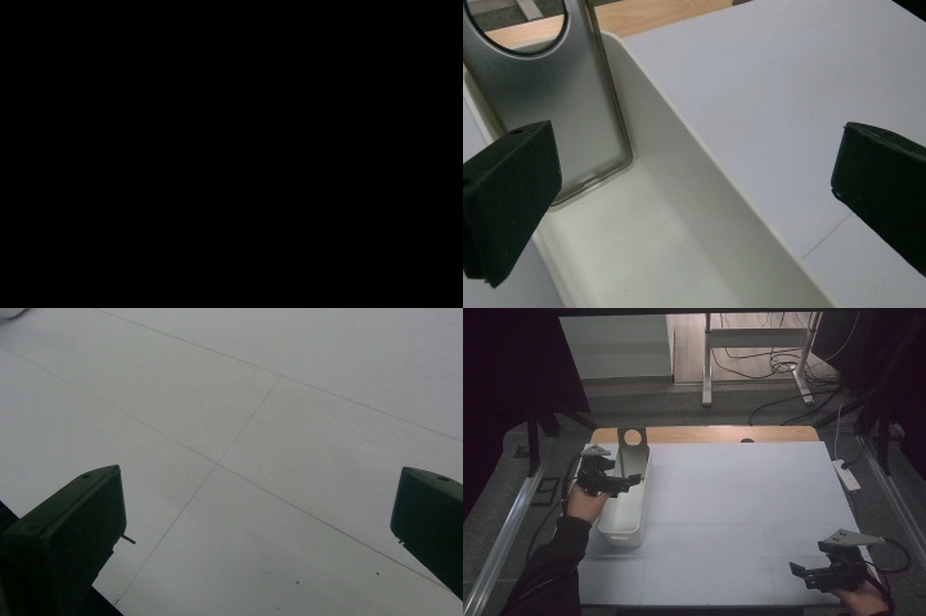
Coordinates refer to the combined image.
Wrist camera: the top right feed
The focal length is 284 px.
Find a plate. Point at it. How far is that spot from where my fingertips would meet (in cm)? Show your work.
Where the fingertips would meet: pixel (691, 144), depth ≈ 10.8 cm
Plate: pixel (548, 98), depth ≈ 18.6 cm
Ahead = object depth - fingertip depth = 18.6 - 10.8 = 7.8 cm
Right of the fingertips ≈ -9.0 cm
Down from the fingertips ≈ -3.4 cm
Distance = √(ahead² + right² + down²) = √(7.8² + (-9.0)² + (-3.4)²) = 12.4 cm
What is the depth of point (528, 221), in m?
0.074
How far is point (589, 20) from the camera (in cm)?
18.1
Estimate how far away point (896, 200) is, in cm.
7.0
